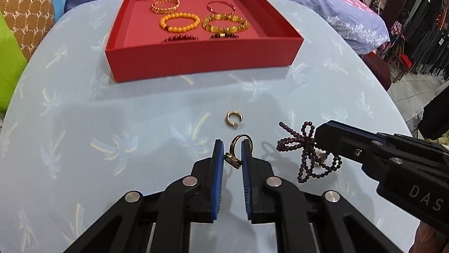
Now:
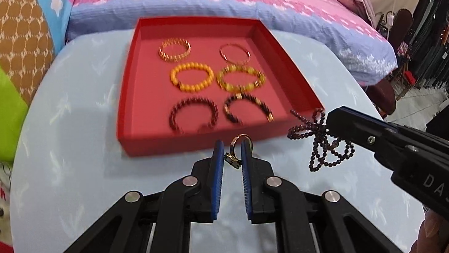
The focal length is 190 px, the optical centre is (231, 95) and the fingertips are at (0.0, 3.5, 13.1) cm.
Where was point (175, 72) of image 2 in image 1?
[165, 20]
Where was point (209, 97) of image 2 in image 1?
[195, 35]
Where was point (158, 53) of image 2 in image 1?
[150, 8]
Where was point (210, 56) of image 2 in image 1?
[198, 10]
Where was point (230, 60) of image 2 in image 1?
[216, 12]
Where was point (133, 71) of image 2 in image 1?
[126, 18]
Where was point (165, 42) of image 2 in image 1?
[157, 0]
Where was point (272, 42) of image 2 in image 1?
out of view
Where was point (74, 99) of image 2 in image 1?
[71, 47]
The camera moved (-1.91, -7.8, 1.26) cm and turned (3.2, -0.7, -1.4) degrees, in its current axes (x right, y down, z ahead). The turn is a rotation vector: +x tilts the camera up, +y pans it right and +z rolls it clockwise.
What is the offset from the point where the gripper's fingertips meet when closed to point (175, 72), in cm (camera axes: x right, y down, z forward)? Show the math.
In image 1: (165, 20)
Lens distortion: too large to triangulate
Depth by eye ≈ 28.3 cm
Right of the camera ≈ -8.6 cm
Down from the camera ≈ -3.5 cm
From the fingertips = (right, down, depth) − fingertips = (-8.6, -3.5, 28.3) − (0.0, 3.5, 13.1) = (-8.6, -7.0, 15.2) cm
If I closed now, would that point be between the fingertips? no
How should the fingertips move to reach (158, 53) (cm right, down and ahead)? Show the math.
In image 1: (150, 8)
Lens distortion: too large to triangulate
Depth by eye ≈ 31.1 cm
Right of the camera ≈ -12.9 cm
Down from the camera ≈ -7.4 cm
From the fingertips = (right, down, depth) − fingertips = (-12.9, -7.4, 31.1) − (0.0, 3.5, 13.1) = (-12.9, -10.9, 18.0) cm
If I closed now, would that point be between the fingertips? no
